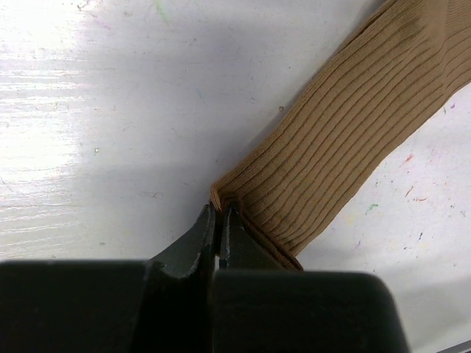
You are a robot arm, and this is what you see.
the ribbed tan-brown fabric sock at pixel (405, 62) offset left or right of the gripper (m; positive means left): -0.099
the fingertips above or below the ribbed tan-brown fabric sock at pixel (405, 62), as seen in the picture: below
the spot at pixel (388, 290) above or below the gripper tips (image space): below
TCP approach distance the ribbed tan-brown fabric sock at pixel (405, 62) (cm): 6.9
